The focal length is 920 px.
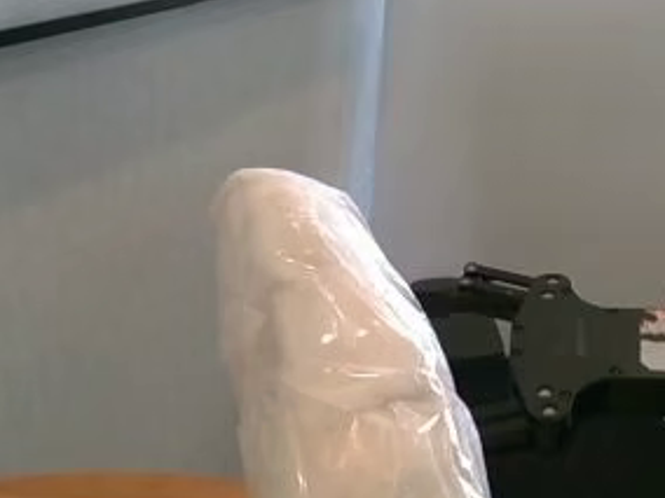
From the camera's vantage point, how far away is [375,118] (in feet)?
4.210

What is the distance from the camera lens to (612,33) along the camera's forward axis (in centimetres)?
115.6

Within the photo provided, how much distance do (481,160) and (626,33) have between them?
23.9 cm

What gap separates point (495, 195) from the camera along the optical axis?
126.4 centimetres

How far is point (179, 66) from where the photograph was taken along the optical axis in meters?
0.870

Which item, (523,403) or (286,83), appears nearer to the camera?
(523,403)

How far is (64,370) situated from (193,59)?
0.317 m

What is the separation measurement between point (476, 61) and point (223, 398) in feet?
1.790

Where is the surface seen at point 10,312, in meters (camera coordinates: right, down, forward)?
(-0.254, 0.050, 0.720)

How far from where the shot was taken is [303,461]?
5.93 inches

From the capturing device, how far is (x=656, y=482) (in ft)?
3.422

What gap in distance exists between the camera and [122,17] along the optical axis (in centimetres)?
77.2

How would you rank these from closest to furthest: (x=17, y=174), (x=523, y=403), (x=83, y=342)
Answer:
(x=523, y=403) → (x=17, y=174) → (x=83, y=342)

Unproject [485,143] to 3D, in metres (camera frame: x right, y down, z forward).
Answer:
(0.205, -0.139, 1.245)

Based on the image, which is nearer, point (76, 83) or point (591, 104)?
point (76, 83)

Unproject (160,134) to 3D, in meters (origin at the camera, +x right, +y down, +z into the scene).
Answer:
(-0.159, -0.105, 0.861)

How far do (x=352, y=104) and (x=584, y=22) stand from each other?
30.5cm

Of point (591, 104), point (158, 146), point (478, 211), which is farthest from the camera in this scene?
point (478, 211)

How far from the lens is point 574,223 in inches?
48.90

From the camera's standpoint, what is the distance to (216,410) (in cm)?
103.3

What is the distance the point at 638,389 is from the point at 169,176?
58.7 cm

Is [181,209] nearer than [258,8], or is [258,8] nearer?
[181,209]

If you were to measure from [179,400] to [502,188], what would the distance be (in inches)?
21.56
